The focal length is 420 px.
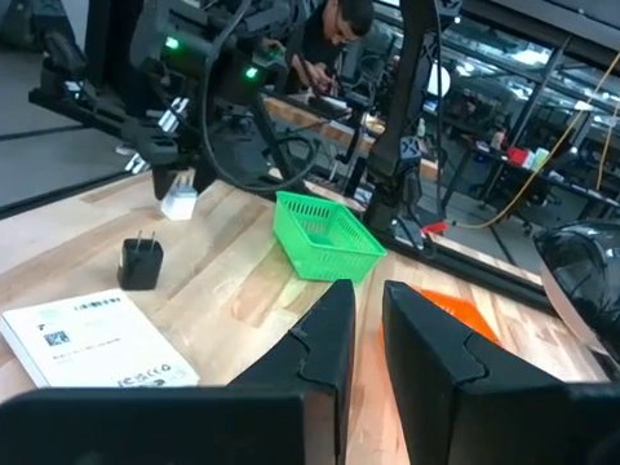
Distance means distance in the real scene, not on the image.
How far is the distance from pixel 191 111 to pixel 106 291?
0.207 m

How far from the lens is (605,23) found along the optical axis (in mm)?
3262

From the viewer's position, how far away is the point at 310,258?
503 mm

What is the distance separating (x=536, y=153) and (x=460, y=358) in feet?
13.256

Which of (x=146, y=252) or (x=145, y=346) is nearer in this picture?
(x=145, y=346)

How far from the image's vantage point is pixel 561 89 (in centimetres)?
345.6

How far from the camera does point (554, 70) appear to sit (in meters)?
3.427

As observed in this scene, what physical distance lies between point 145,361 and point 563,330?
2.042ft

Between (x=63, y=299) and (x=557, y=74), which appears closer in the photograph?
(x=63, y=299)

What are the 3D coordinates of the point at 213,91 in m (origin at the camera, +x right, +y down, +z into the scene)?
(-0.100, -0.149, 0.447)

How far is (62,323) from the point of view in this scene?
0.308 meters

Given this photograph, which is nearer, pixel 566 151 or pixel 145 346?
pixel 145 346

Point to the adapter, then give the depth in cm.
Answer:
[178, 204], 53.6 cm

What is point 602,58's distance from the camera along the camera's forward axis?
3.321 metres

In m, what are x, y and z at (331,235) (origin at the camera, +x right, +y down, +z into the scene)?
(0.034, 0.005, 0.637)

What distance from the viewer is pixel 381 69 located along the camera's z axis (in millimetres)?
1619

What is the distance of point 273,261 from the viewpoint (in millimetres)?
532

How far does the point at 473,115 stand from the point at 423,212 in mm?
3357
